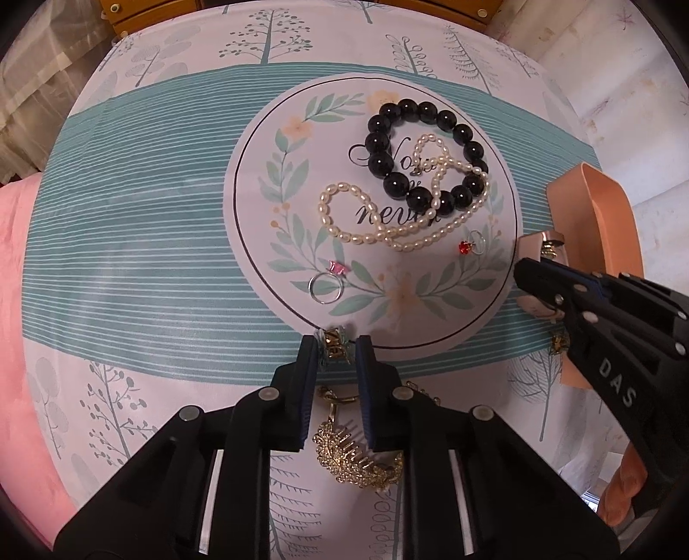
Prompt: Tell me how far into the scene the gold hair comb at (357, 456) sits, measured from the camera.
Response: About 5 inches

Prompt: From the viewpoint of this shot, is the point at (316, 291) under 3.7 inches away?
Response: No

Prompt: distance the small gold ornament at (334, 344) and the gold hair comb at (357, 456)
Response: About 3 inches

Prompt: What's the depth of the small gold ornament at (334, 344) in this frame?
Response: About 5 inches

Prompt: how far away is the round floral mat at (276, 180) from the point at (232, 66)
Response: About 5 inches

